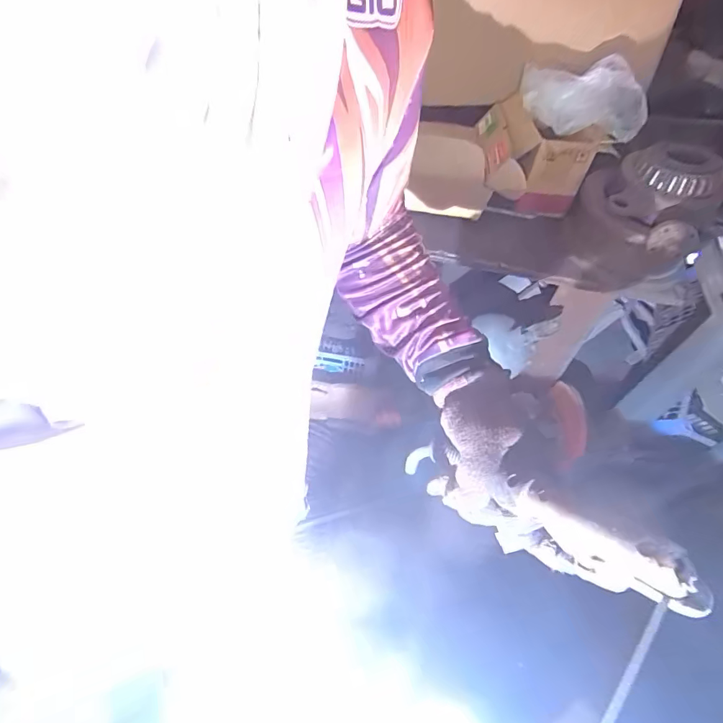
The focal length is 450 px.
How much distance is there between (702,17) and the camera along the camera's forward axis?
1064 millimetres

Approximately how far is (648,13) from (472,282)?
59.8 cm

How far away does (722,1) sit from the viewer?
1.045m

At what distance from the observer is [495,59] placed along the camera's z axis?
0.883 m

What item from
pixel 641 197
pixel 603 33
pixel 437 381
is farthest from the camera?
pixel 603 33

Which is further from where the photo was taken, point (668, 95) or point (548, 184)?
point (668, 95)

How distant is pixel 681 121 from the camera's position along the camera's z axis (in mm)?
1082

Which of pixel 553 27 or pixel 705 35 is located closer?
pixel 553 27

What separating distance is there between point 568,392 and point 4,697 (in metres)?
1.434

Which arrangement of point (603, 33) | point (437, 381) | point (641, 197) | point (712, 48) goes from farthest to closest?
point (712, 48) > point (603, 33) > point (641, 197) > point (437, 381)

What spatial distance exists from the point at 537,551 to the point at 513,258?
0.901 metres

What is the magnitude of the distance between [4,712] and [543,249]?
5.248 feet

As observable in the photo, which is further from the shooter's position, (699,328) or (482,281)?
(482,281)

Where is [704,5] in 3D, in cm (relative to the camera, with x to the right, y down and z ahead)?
(80.5, -83.4, 106.0)

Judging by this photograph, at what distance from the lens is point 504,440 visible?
0.342m

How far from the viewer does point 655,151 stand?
0.704 m

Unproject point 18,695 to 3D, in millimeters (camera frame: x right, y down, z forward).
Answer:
(-777, 757, 1025)

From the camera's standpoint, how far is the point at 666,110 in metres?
1.108

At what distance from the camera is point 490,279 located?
1.144 meters

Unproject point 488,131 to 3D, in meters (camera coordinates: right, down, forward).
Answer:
(0.249, -0.452, 0.888)

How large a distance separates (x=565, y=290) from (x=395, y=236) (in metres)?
0.549

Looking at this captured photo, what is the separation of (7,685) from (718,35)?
2.196m

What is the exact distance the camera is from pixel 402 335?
0.418 meters
